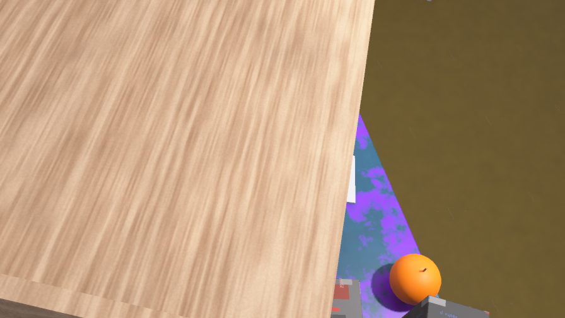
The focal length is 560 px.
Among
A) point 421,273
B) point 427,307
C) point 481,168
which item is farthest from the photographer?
point 481,168

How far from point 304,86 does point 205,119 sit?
0.05m

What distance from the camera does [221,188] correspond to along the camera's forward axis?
224mm

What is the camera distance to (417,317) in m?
0.62

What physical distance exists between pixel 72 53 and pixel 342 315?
0.47 meters

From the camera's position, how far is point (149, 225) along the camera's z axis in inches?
8.28

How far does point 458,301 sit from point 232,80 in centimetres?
155.7

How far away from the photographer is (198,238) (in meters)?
0.21

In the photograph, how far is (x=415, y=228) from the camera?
174.7 centimetres

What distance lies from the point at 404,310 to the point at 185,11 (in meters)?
0.56

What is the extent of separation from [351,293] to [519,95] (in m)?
1.73

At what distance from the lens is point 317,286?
0.21 metres

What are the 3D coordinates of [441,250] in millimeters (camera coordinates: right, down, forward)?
(487, 282, 1720)

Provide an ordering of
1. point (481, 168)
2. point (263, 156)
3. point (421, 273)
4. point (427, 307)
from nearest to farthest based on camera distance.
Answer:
point (263, 156), point (427, 307), point (421, 273), point (481, 168)

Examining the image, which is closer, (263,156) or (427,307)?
(263,156)

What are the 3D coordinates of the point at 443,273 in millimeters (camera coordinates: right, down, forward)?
(484, 344, 1681)

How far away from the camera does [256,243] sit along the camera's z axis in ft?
0.70

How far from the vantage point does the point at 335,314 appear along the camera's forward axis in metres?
0.63

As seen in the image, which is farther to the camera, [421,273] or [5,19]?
[421,273]

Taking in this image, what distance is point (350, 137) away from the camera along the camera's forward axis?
0.25 m

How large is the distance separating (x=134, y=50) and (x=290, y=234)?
11.1cm

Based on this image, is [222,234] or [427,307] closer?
[222,234]

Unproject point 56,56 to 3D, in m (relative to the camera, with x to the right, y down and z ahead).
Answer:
(-0.099, -0.045, 0.244)
